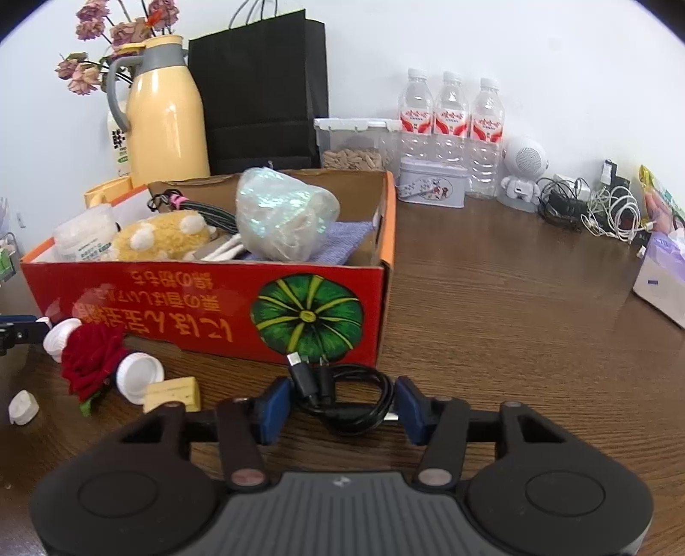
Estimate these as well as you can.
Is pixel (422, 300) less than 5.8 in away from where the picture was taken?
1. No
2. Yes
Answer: 1
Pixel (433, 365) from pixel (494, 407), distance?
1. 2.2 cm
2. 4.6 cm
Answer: 2
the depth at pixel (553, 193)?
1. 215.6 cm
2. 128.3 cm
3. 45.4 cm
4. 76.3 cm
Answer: 3
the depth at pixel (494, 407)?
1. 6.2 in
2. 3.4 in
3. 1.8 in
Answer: 1
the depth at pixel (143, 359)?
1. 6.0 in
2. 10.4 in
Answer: 1
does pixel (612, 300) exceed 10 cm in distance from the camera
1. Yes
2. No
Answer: 1
